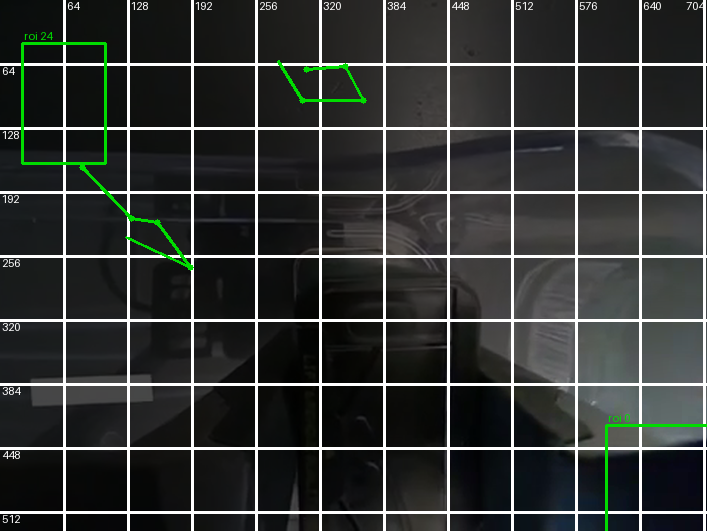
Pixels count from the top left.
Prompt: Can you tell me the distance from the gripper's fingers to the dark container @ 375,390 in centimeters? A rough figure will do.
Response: 3

